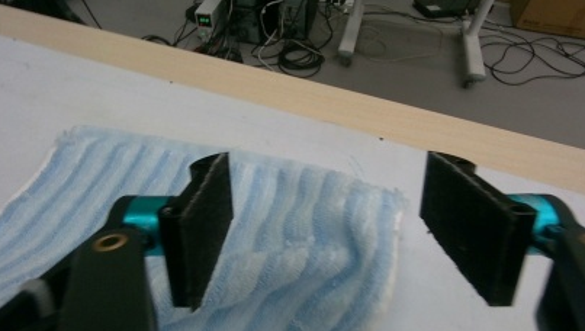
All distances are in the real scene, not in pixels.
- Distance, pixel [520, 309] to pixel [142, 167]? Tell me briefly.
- Going straight from pixel [520, 309] to pixel [142, 167] covers 0.255 m.
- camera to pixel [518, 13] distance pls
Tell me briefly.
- Pixel [518, 13] has a depth from the camera of 1.746 m.
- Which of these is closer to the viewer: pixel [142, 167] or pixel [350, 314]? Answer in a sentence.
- Comparing pixel [142, 167] and pixel [350, 314], the smaller distance from the camera belongs to pixel [350, 314].
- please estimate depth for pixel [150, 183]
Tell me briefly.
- The camera is separated from pixel [150, 183] by 0.222 m.
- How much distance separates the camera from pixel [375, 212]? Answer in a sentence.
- The distance between the camera and pixel [375, 212] comes out to 0.212 m.
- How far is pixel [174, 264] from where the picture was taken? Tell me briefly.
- The camera depth at pixel [174, 264] is 0.071 m.
